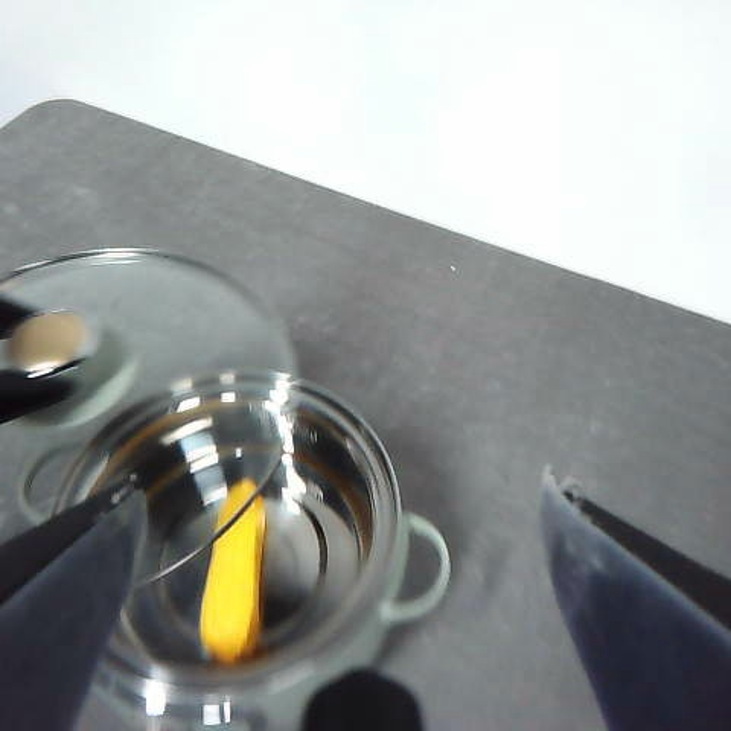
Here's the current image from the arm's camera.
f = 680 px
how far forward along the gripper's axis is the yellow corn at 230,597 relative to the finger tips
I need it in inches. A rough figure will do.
10
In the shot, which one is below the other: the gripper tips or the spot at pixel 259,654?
The spot at pixel 259,654.
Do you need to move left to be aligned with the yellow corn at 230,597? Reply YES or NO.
YES.
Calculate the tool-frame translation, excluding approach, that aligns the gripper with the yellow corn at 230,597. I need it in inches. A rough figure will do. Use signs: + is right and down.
(-3, 10)
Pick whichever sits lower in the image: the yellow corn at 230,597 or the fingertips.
The yellow corn at 230,597.
